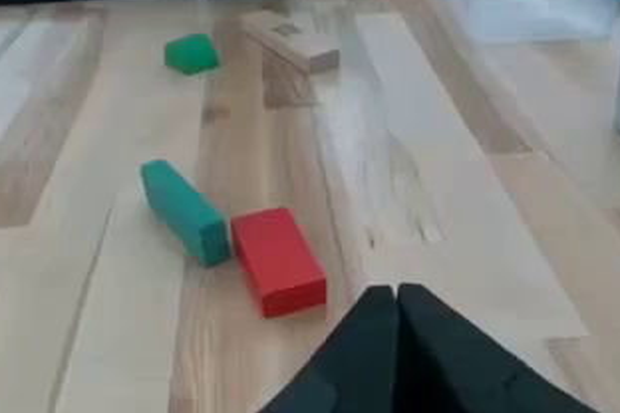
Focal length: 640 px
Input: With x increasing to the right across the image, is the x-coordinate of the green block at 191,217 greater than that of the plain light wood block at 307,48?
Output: no
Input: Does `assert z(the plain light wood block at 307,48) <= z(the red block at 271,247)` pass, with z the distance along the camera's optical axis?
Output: no
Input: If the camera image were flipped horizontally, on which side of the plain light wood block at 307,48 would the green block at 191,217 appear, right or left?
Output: right
